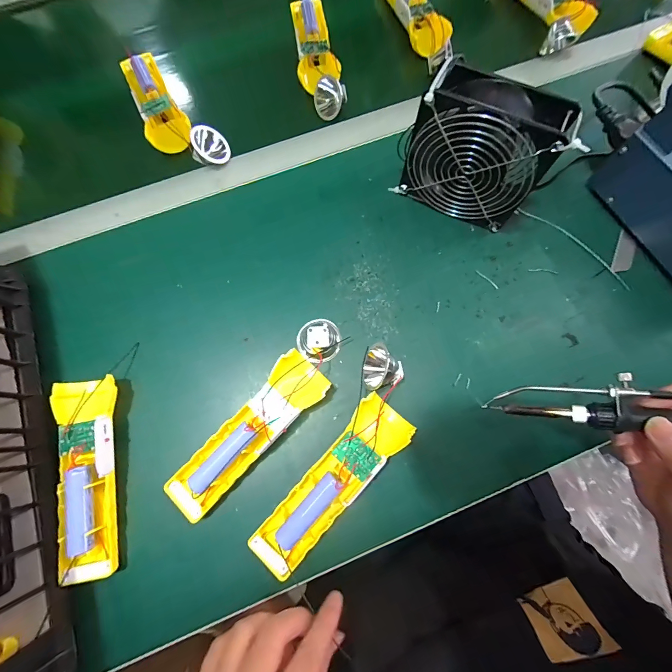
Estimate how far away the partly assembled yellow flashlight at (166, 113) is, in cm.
40.3
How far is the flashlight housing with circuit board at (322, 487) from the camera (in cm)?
27.8
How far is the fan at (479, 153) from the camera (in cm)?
31.4
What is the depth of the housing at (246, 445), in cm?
28.8
